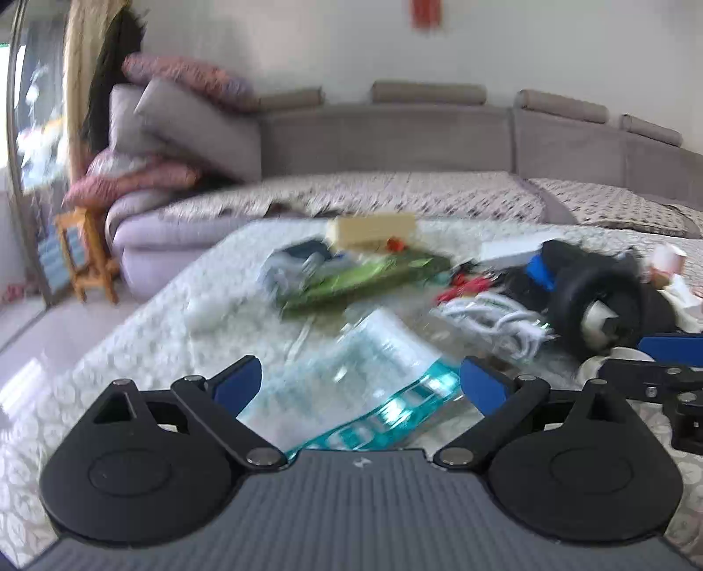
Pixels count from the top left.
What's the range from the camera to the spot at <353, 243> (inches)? 12.3 in
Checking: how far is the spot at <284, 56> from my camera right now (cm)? 110.6 cm
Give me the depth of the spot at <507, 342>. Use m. 0.148 m
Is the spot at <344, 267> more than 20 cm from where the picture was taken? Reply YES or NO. YES
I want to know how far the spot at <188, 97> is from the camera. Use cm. 81.8 cm
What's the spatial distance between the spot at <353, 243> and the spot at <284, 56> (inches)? 49.1 in
